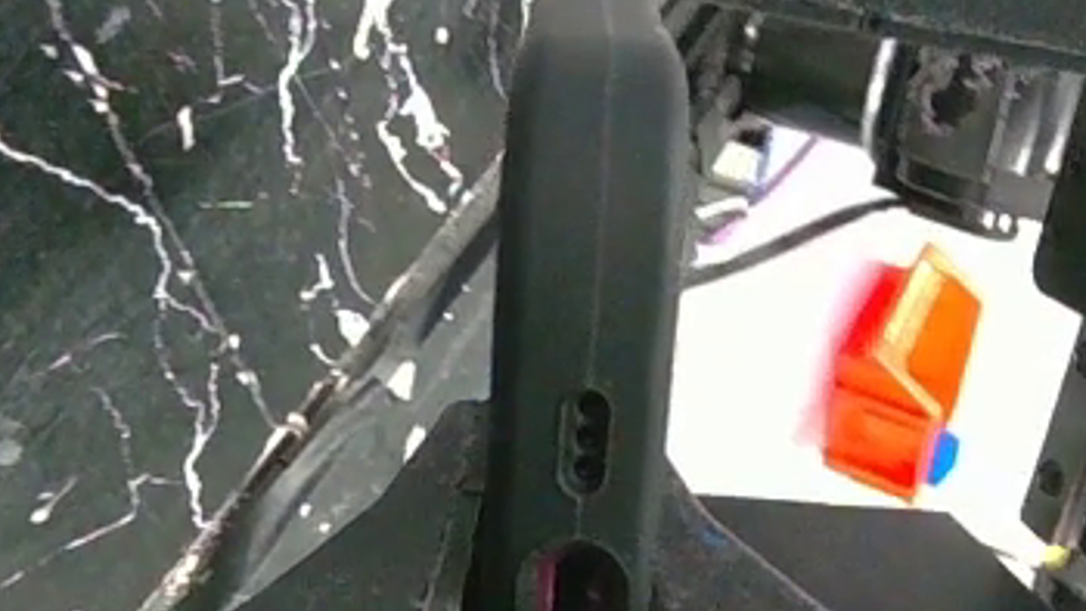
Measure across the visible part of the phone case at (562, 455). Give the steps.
Physical size ≈ 1.2 cm
Opposite edges: (486, 449), (662, 465)
Size in the image = √((662 - 486)² + (465 - 449)²) = 177 px
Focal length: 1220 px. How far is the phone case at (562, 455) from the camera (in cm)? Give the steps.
Depth = focal length × physical size / size in the image = 1220 × 1.2 / 177 = 8.3 cm
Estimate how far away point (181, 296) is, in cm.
25.0
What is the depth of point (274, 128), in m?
0.260
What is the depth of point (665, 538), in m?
0.098
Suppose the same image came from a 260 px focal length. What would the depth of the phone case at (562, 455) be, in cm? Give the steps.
Depth = focal length × physical size / size in the image = 260 × 1.2 / 177 = 1.8 cm
